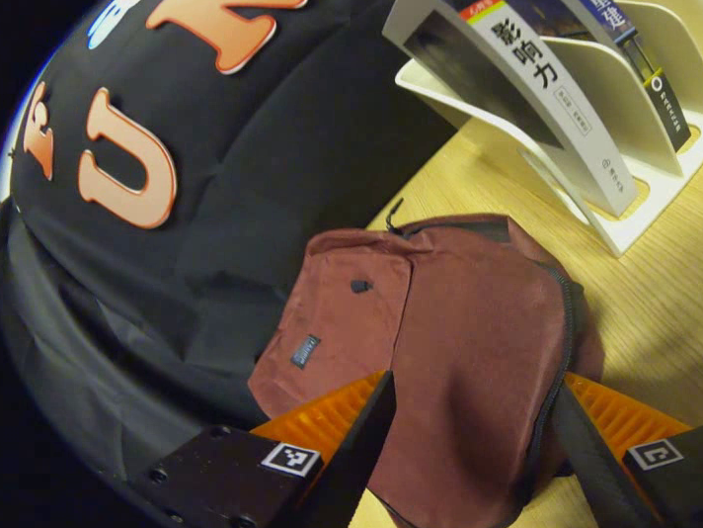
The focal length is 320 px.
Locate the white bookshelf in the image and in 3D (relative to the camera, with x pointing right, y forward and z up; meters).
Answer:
(678, 176), at (0.229, 0.126, 0.074)

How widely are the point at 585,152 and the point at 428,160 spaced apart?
444 mm

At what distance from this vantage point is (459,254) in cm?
24.9

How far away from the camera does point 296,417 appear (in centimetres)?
11.1

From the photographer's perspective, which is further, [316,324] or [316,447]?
[316,324]

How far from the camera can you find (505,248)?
0.209 m

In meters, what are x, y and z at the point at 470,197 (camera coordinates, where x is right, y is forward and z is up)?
(0.157, 0.393, 0.103)

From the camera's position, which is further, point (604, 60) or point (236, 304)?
point (236, 304)

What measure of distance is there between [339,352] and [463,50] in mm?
339

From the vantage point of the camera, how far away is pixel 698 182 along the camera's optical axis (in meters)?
0.113

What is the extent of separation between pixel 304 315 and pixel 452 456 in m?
0.301

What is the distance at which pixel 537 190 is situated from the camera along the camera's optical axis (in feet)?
0.800

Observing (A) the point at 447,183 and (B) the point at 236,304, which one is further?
(B) the point at 236,304

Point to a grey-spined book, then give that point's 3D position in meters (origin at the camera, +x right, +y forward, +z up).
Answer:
(539,96), at (0.099, 0.133, 0.111)

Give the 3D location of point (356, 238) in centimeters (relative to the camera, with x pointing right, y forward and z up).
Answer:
(0.6, 38.4, 3.4)

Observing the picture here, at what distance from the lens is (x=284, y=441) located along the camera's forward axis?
9.4 cm

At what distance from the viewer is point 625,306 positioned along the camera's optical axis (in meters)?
0.146

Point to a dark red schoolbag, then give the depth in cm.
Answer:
(462, 354), 20.5 cm

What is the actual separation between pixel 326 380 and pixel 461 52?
0.366 metres

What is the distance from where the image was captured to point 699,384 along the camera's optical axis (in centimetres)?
7.8
